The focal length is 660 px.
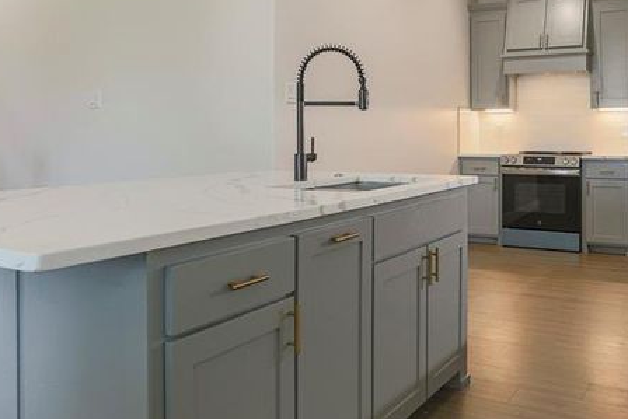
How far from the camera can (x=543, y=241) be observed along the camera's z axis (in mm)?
5722

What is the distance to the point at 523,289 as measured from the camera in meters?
4.37

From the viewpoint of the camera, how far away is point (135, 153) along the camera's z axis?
13.9 feet

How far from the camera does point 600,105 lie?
5726 millimetres

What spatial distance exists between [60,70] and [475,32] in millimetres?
3826

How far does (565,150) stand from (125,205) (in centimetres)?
530

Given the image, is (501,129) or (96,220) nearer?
(96,220)

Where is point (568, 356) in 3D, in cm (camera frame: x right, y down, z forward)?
(121, 69, 312)

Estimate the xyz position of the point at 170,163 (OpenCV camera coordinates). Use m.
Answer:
(-0.86, -0.29, 4.07)

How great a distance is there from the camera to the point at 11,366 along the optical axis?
153cm

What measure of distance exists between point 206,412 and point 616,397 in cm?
190

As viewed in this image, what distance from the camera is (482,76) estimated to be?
20.7 feet

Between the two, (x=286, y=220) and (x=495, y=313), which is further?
(x=495, y=313)

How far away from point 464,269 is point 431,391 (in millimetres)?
557

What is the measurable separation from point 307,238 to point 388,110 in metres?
3.17

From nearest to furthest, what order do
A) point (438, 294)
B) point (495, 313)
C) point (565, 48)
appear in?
point (438, 294) → point (495, 313) → point (565, 48)

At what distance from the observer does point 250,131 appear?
371 centimetres

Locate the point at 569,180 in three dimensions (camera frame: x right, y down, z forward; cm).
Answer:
(222, -26, 553)

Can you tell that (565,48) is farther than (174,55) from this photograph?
Yes

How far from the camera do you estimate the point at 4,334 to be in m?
1.54

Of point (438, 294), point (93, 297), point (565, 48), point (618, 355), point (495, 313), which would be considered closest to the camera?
point (93, 297)

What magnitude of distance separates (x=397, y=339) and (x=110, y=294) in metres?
1.17

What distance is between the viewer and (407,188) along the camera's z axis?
7.47ft
